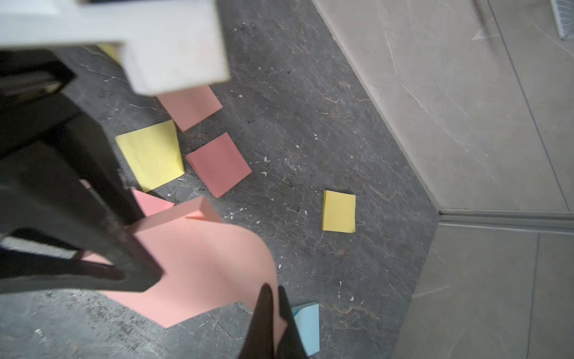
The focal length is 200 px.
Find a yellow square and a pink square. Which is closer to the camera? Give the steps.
Yellow square: pixel (337, 202), depth: about 42.3 cm
Pink square: pixel (218, 162), depth: about 32.1 cm
Comparison: 32.1 < 42.3
Closer to the camera: pink square
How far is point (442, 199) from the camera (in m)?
0.619
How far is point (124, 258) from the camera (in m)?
0.097
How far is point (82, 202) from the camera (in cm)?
8.7
